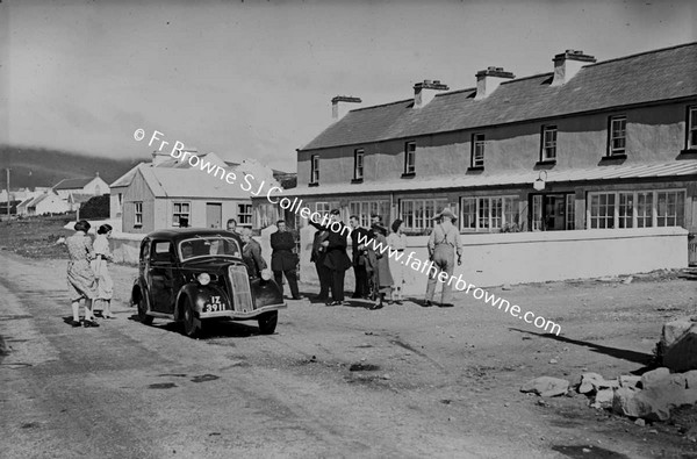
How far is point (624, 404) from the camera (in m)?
6.924
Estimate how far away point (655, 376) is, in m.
7.184
